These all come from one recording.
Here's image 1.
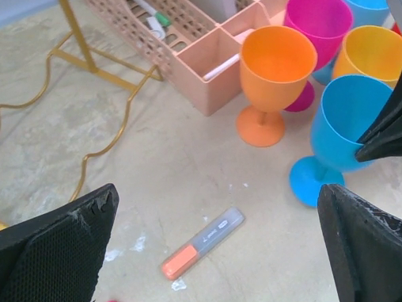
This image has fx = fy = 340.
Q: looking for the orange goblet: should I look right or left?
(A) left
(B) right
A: (B) right
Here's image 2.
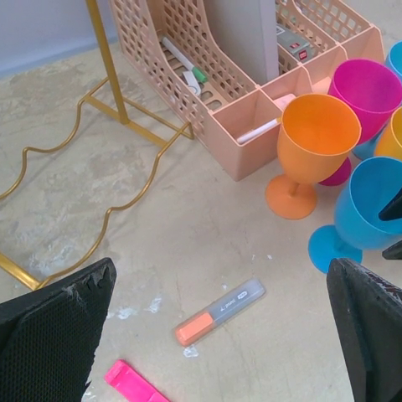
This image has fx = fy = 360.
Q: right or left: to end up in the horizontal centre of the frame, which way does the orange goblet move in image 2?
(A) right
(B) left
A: (B) left
